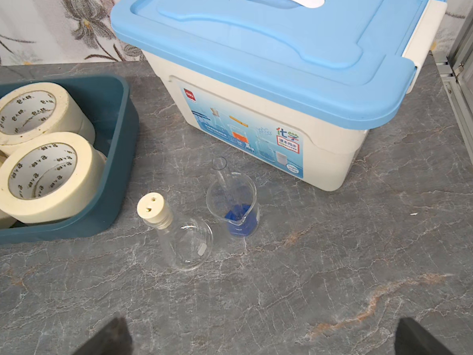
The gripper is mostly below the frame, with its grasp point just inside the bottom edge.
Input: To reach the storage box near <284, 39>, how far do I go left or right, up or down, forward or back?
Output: 0.8 in right, 3.3 in up, 8.8 in forward
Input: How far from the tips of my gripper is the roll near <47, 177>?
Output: 16.4 in
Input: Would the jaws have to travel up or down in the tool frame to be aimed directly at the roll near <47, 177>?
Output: down
